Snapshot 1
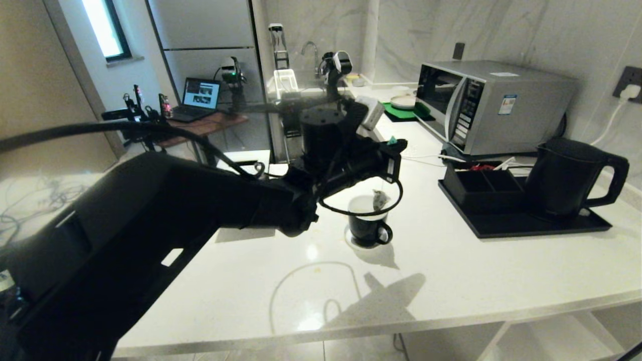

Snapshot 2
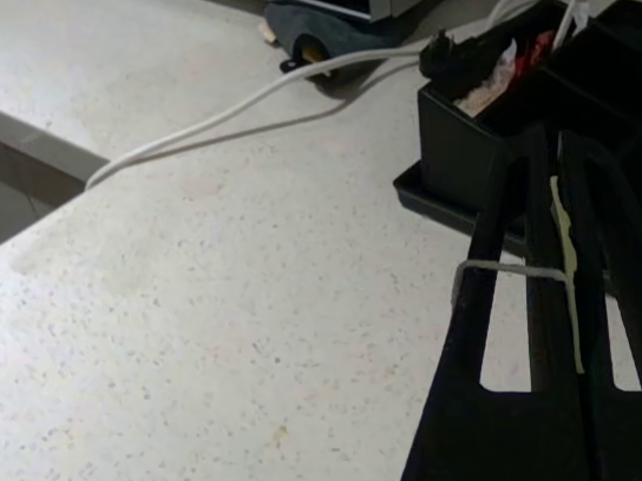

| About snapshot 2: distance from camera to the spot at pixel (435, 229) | 492 mm |
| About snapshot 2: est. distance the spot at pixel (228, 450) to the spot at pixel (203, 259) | 143 mm |
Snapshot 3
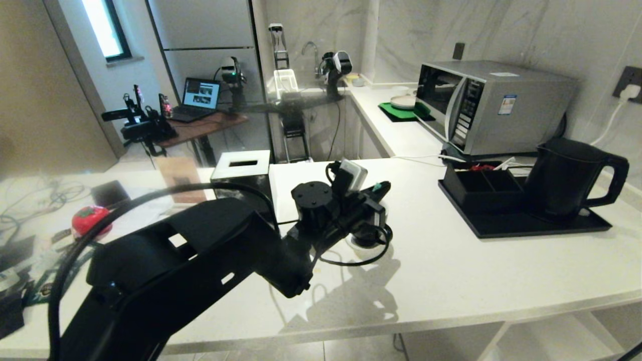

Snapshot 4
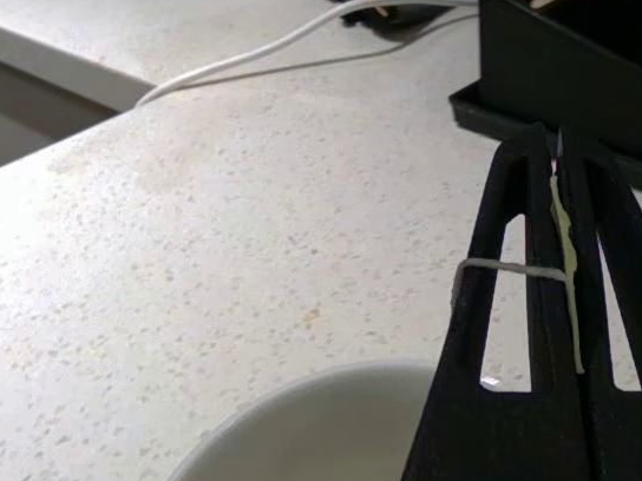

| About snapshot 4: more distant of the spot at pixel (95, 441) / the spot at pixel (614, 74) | The spot at pixel (614, 74) |
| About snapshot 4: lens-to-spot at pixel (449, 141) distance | 455 mm |
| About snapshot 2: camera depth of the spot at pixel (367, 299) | 455 mm |
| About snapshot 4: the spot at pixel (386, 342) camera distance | 328 mm |
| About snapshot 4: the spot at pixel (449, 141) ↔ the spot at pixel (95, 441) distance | 250 mm |
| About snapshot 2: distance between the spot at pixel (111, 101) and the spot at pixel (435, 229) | 319 mm |
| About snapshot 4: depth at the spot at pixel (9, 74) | 822 mm |
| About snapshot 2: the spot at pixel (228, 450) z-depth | 396 mm |
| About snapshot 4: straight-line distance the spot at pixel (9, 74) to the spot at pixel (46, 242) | 458 mm |
